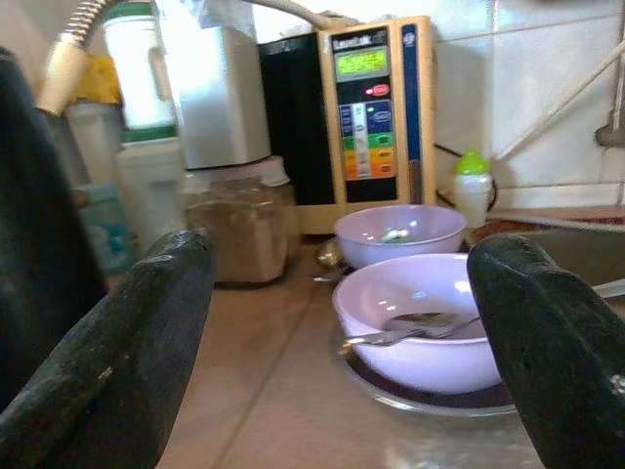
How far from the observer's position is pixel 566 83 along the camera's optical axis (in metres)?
0.583

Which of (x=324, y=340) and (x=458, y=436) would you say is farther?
(x=324, y=340)

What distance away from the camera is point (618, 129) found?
0.537 m

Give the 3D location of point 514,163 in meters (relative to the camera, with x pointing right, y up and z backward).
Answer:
(0.324, 0.113, -0.631)

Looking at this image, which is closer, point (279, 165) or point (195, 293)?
point (195, 293)

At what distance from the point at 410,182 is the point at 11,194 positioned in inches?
16.72

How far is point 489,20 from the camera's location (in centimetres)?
58.4

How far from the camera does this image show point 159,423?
7.0 cm

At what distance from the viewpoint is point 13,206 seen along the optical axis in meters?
0.235

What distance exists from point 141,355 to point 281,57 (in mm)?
516

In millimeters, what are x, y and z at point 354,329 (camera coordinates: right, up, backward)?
(26, -62, -252)

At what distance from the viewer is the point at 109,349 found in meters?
0.059

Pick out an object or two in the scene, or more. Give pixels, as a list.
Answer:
- spoon (406, 330)

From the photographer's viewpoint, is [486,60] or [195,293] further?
[486,60]

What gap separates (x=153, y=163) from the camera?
0.549 m

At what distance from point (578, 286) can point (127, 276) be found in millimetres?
82

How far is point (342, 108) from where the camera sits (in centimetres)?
51.2

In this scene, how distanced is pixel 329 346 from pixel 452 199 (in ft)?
1.310
